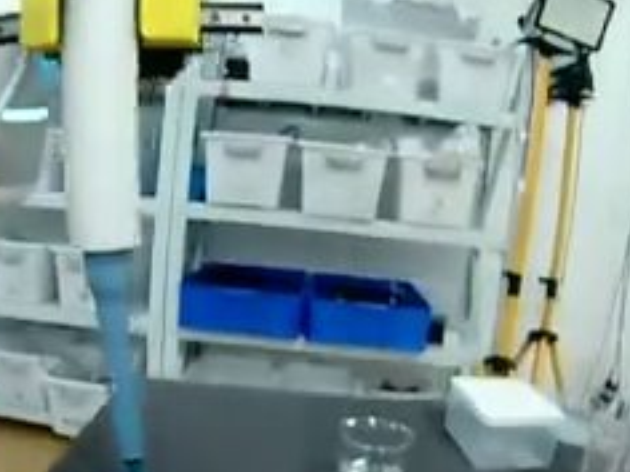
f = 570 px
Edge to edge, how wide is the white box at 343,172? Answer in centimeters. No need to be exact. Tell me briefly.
The white box at 343,172 is approximately 25 centimeters in width.
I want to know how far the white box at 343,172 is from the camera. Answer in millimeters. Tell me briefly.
Looking through the camera, the white box at 343,172 is about 1748 millimeters away.
